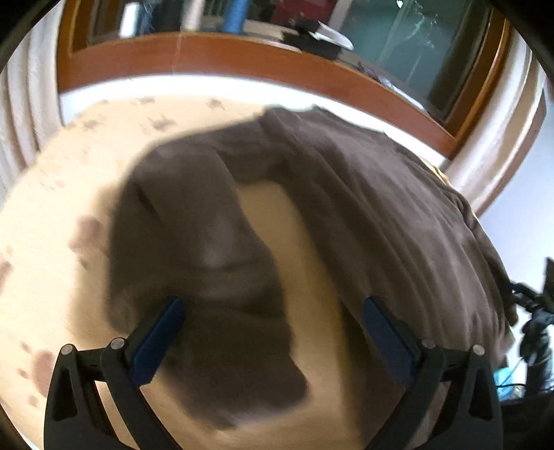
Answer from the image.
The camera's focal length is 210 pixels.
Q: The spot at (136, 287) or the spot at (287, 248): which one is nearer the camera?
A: The spot at (136, 287) is closest.
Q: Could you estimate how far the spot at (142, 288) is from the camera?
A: 0.111 m.
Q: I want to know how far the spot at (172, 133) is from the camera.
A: Roughly 0.262 m from the viewpoint.
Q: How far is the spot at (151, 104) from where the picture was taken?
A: It's about 0.319 m away.
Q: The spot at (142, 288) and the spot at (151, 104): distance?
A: My estimate is 0.402 m.
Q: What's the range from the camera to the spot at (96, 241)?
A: Roughly 0.134 m from the viewpoint.
